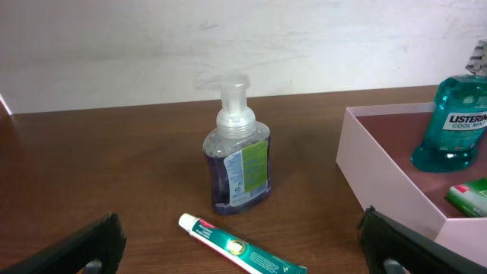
Would a line sliding down from the top of the photo reach the toothpaste tube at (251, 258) before the soap pump bottle at (237, 141)?
no

Turning the image 90 degrees counterclockwise, in which half would the shallow white-walled box at (384, 129) land, bottom or top?
top

If you walked around to the far side and faced the camera, would the teal mouthwash bottle at (445, 153) be on your right or left relative to the soap pump bottle at (237, 141)?
left

Which would survive longer if the image were gradually cropped from the right: the teal mouthwash bottle at (445, 153) or the toothpaste tube?
the toothpaste tube

